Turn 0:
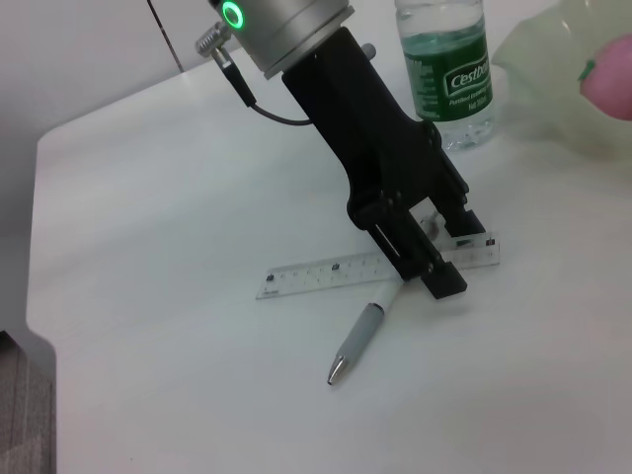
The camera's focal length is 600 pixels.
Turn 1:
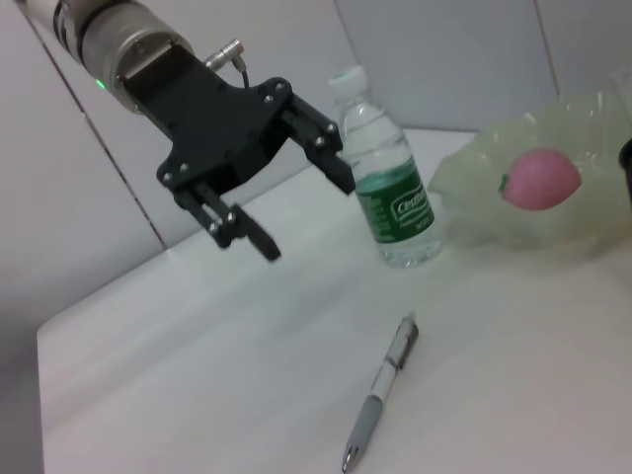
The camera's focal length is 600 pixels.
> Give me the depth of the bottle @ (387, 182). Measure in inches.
Close to 20.1 inches.
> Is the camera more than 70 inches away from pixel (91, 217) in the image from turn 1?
nope
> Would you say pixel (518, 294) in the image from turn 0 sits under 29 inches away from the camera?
yep
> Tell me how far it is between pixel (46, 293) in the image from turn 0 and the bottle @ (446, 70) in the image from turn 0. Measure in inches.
Close to 13.9 inches.
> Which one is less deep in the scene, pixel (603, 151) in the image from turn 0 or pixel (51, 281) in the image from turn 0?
It's pixel (603, 151) in the image from turn 0.
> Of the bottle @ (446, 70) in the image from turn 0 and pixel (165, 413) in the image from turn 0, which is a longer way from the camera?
The bottle @ (446, 70) in the image from turn 0, it's more distant.
